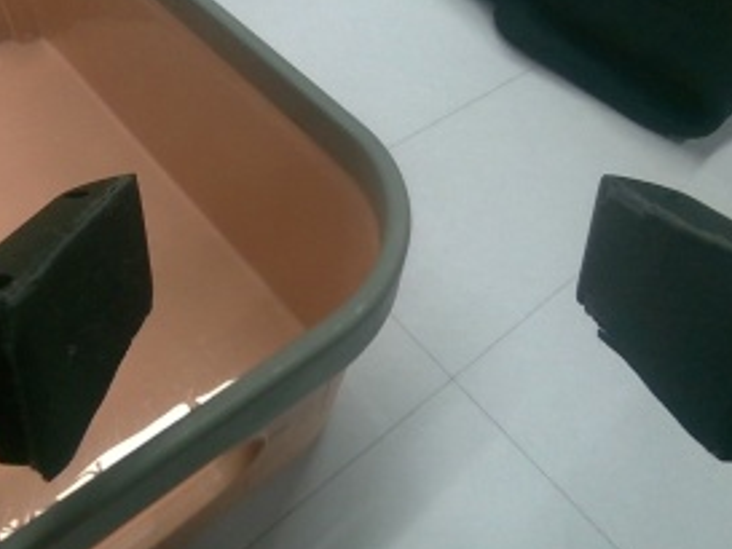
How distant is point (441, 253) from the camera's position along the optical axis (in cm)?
21.8

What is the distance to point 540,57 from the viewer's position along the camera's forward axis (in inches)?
11.54

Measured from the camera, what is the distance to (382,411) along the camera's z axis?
183 mm

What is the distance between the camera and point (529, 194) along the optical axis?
240mm

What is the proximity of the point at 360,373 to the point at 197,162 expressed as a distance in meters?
0.091

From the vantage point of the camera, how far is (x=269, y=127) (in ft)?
0.490

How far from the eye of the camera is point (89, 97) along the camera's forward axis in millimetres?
245

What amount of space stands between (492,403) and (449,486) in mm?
31

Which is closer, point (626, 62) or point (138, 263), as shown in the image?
point (138, 263)

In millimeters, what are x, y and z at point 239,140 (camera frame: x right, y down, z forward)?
(-37, -39, 165)

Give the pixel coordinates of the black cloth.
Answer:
[668,12]

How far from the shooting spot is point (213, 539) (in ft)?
0.509

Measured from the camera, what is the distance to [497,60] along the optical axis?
0.965 ft

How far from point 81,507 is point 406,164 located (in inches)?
7.56

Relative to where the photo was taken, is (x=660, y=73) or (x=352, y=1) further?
(x=352, y=1)

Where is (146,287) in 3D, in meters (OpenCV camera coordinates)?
(-0.041, 0.003, 0.106)

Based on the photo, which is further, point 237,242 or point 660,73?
point 660,73

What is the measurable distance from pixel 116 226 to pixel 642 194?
0.084 m
